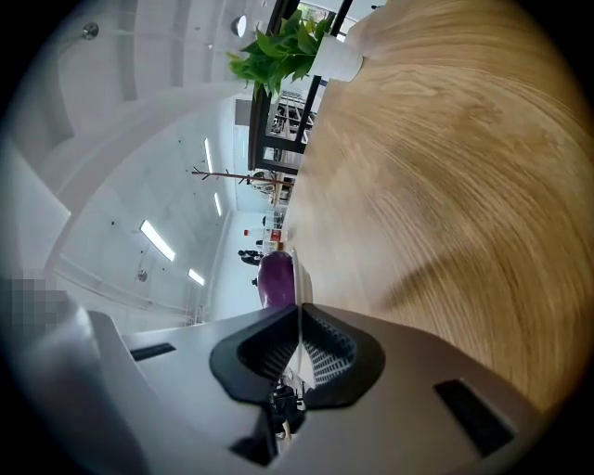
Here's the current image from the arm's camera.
I need to know if the spot at pixel (318, 222) is closer than 70 centimetres to the camera. True or false?
true
I need to know if the spot at pixel (207, 249) is closer than 260 centimetres to the camera. True or false?
false
I need to know if the spot at pixel (210, 300) is closer than 330 centimetres to the camera. True or false?
false
I need to know if the spot at pixel (380, 276) is closer than 20 centimetres to the camera. True or false?
true
I need to know if the spot at pixel (326, 142) is closer than 20 centimetres to the camera. True or false?
false
I need to know if the spot at pixel (329, 235) is closer than 19 centimetres to the camera. True or false?
false
How far are the spot at pixel (232, 132) and the spot at pixel (210, 300) from each other? Tell me briefly.
Best guess: 633.8 centimetres.
